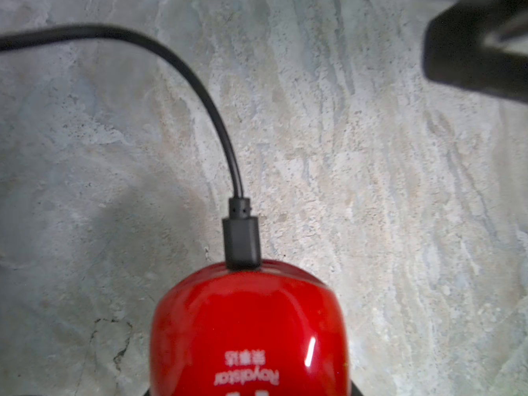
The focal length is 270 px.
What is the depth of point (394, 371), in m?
0.168
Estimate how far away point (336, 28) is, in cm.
18.1
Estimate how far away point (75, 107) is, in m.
0.145
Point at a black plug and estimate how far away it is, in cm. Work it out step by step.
Pixel: (241, 225)
Edge pixels: (223, 235), (258, 232)
Apparent span = √((258 - 223)² + (235 - 232)²) = 35 px
Real span ≈ 1.1 cm
Depth = focal length · real span / apparent span = 270 · 1.1 / 35 = 8.5 cm
